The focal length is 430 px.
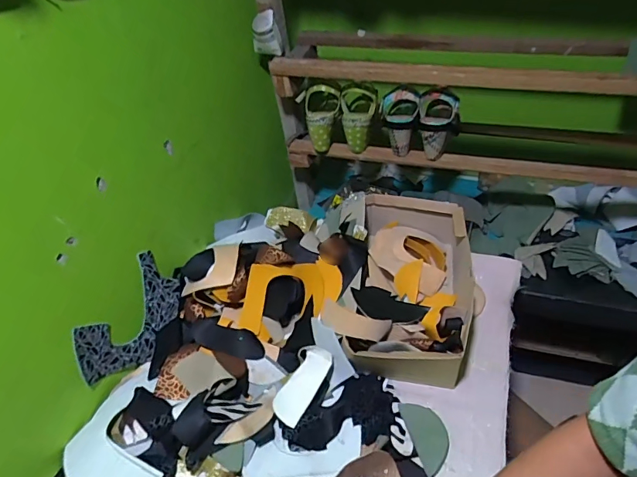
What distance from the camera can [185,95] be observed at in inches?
35.06

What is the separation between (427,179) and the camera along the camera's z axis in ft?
4.305

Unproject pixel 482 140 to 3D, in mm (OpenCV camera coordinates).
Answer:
(418, -250, 1069)

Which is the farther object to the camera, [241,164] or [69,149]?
[241,164]

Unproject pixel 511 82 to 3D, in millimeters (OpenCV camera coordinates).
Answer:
(371, -299, 800)

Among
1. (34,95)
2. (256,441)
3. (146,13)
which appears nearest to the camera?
(34,95)

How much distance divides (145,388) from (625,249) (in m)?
1.081

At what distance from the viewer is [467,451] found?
24.19 inches

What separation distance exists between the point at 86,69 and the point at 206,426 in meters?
0.513

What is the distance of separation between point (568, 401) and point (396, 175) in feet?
3.118

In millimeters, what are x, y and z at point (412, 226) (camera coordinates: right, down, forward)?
(195, -25, 876)

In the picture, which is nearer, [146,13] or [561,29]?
[146,13]

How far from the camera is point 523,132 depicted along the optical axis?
1023 mm

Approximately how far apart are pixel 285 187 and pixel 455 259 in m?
0.604

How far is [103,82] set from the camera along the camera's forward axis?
0.653 m

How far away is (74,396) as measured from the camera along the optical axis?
689 millimetres

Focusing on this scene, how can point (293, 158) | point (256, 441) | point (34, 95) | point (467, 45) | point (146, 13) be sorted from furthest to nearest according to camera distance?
1. point (293, 158)
2. point (467, 45)
3. point (146, 13)
4. point (256, 441)
5. point (34, 95)

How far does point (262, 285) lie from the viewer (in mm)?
760

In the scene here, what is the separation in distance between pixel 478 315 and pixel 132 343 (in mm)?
598

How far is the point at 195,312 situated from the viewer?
799 mm

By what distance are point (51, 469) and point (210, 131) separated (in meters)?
0.663

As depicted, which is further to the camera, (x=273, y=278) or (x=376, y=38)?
(x=376, y=38)

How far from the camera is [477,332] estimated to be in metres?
0.742
